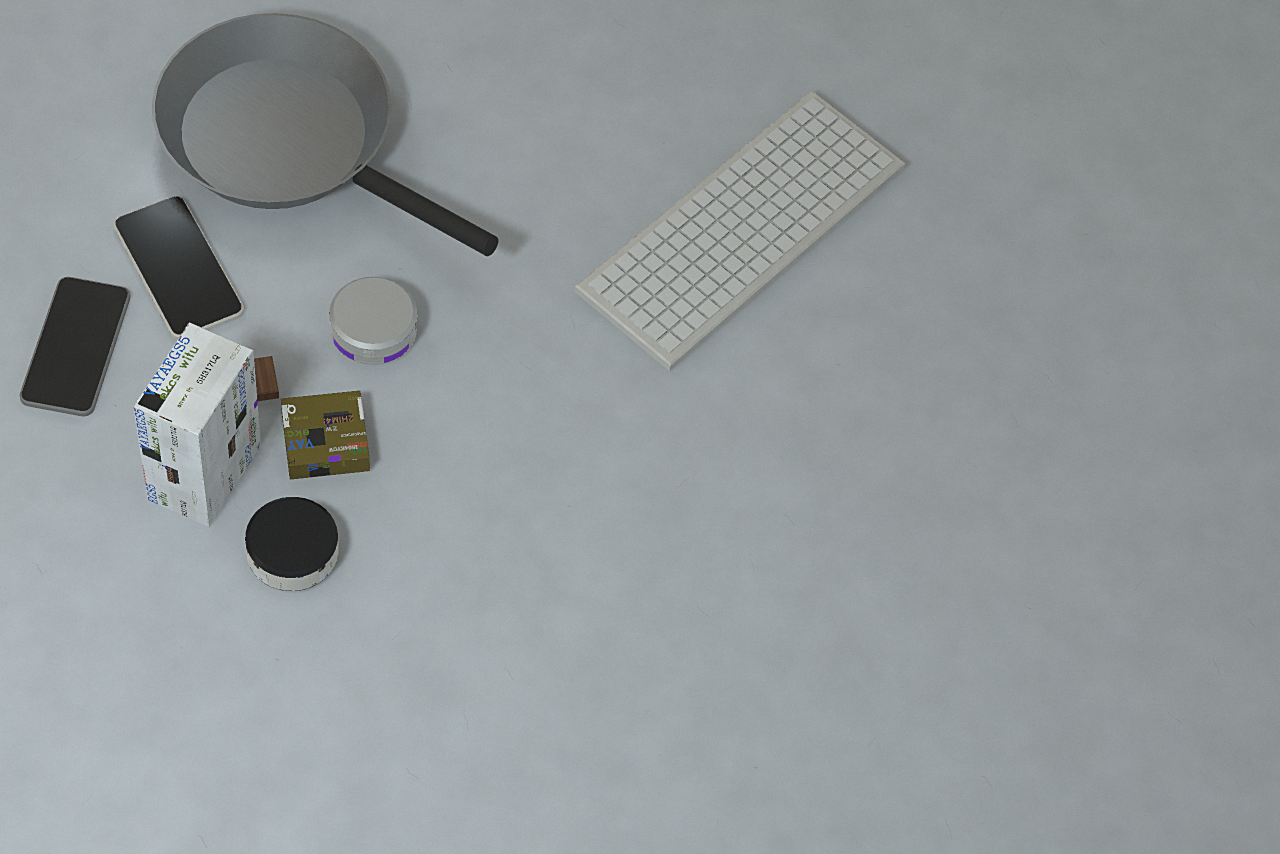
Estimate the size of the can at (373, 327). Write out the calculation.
Actual size ≈ 8.8 cm
Edges: (373, 277), (373, 364)
Size in the image = 364 − 277 = 87 px
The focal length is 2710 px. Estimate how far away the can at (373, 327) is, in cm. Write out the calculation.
Depth = focal length × actual size / size in the image = 2710 × 8.8 / 87 = 274.1 cm
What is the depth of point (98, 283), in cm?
265.1
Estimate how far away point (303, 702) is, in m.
2.445
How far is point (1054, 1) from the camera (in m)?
2.945
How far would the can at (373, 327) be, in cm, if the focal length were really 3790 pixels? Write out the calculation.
Depth = focal length × actual size / size in the image = 3790 × 8.8 / 87 = 383.4 cm
